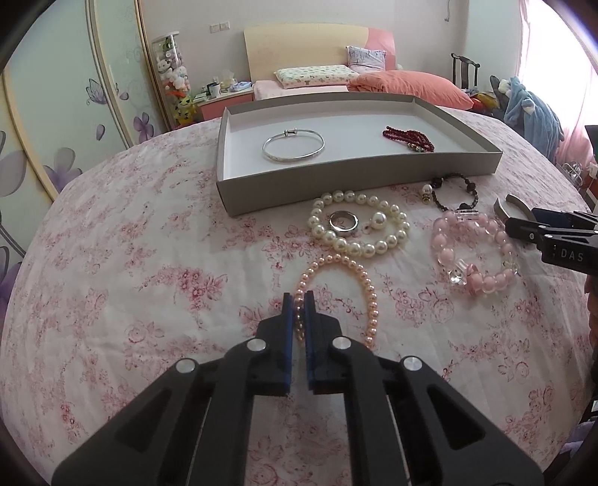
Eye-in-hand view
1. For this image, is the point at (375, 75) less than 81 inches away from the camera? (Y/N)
Y
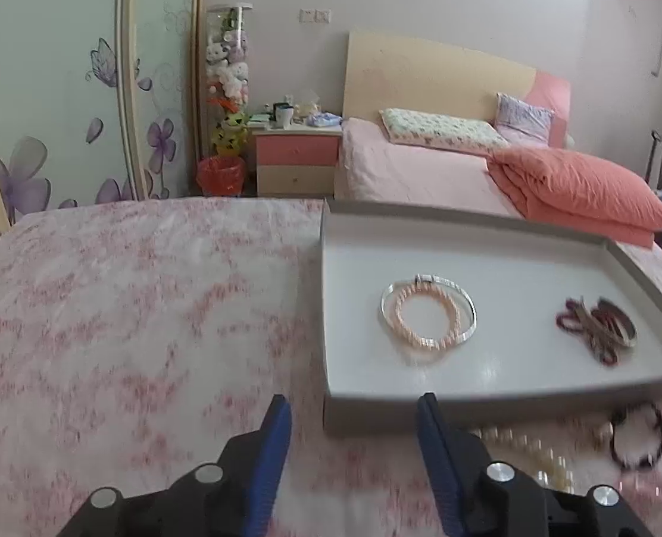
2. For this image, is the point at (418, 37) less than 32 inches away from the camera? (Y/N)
N
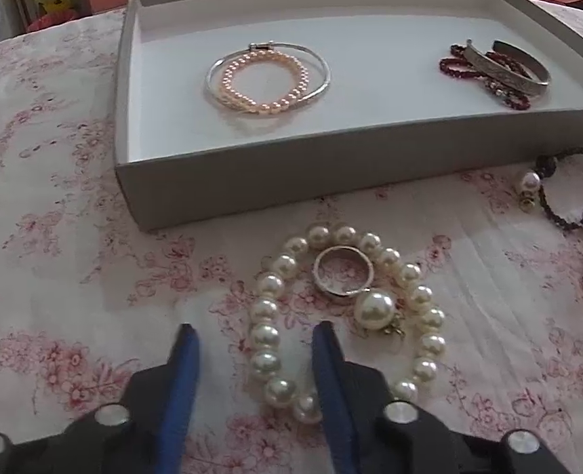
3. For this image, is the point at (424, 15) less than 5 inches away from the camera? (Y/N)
N
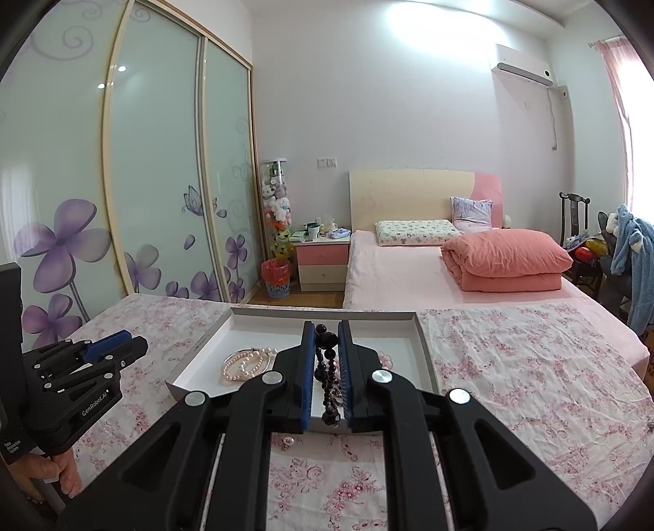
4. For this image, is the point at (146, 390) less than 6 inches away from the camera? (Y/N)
N
